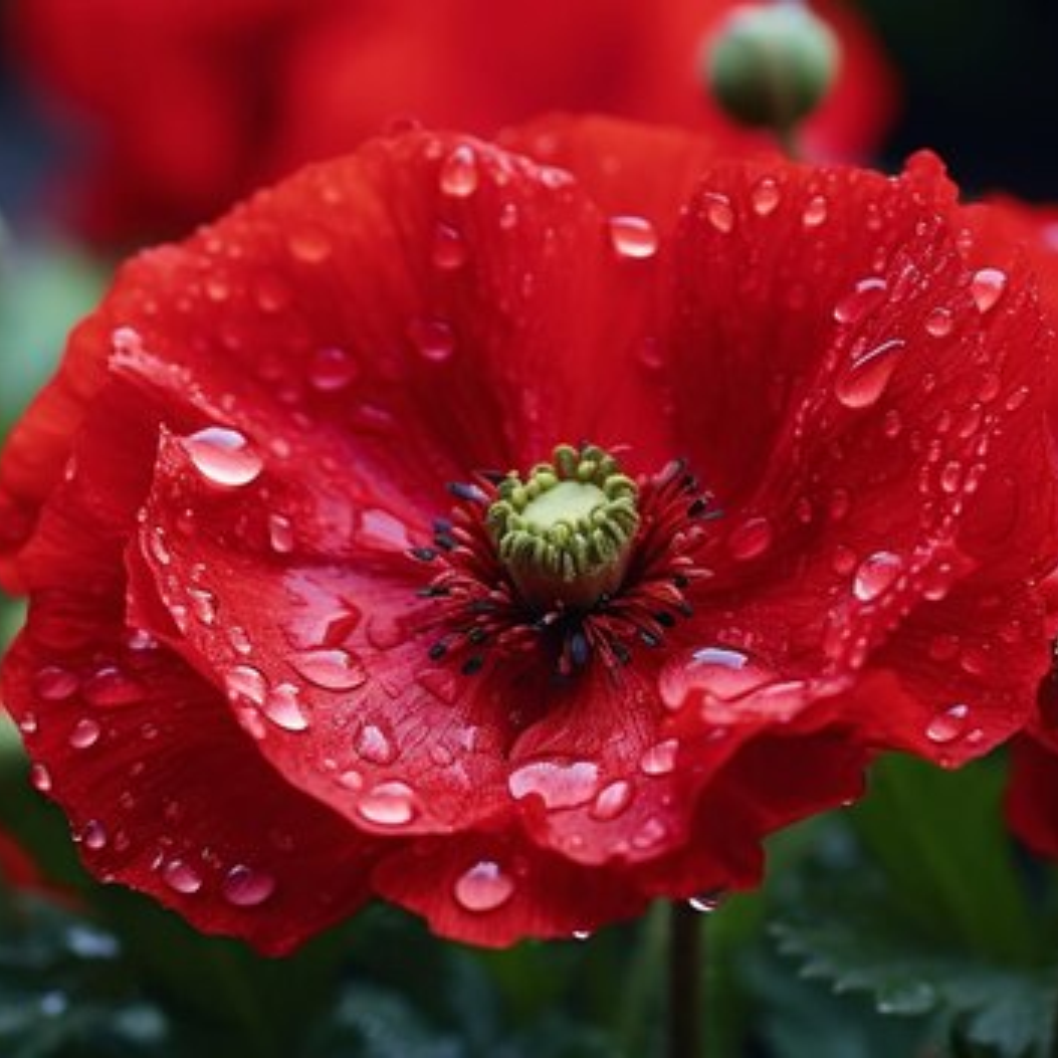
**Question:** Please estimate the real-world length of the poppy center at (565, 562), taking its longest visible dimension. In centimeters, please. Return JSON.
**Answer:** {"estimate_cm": 2.4}

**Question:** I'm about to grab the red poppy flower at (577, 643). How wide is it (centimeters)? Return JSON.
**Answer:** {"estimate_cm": 7.9}

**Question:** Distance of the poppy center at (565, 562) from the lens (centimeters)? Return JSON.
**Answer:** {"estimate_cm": 33.2}

